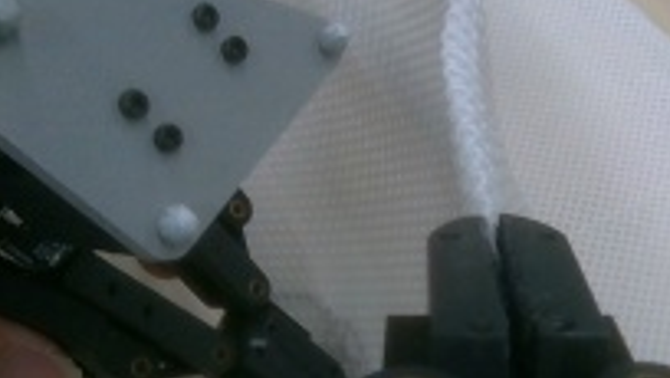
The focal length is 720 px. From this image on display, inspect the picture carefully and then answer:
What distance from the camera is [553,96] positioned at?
288 mm

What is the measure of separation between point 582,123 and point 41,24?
221 millimetres

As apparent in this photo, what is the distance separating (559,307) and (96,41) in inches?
3.27

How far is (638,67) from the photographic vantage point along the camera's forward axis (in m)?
0.29

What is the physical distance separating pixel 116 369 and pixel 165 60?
83 millimetres

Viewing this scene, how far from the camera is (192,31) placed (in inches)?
5.00

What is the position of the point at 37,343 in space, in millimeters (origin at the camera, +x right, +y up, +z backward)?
(-65, -34, -166)

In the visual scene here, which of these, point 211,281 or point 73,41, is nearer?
point 73,41

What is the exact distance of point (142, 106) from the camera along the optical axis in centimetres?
12.3

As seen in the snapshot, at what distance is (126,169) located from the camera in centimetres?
12.3

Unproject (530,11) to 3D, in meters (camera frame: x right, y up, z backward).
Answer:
(0.087, 0.078, -0.311)

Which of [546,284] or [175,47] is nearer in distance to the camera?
[546,284]

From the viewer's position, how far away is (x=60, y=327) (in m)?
0.17

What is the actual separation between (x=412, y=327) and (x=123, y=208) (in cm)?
5.9

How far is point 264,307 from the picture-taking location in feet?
0.60

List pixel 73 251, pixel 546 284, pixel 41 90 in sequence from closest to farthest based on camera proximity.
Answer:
pixel 546 284 → pixel 41 90 → pixel 73 251

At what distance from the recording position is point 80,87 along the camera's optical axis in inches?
4.66

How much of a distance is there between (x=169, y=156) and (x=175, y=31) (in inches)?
0.82

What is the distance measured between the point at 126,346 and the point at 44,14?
0.09 meters

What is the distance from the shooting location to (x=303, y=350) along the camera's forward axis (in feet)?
0.62

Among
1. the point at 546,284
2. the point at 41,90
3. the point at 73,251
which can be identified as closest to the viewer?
the point at 546,284

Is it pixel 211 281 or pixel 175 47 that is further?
pixel 211 281

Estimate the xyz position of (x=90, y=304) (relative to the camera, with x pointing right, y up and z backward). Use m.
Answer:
(-0.054, -0.026, -0.168)
